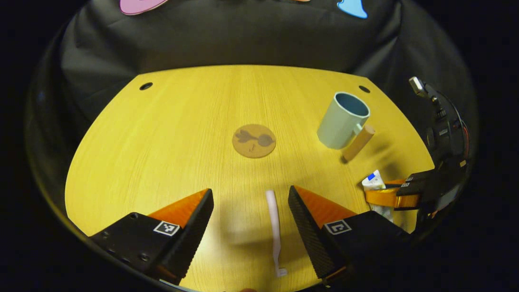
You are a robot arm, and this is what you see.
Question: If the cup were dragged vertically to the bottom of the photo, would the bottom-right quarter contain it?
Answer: yes

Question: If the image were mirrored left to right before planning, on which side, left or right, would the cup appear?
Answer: left

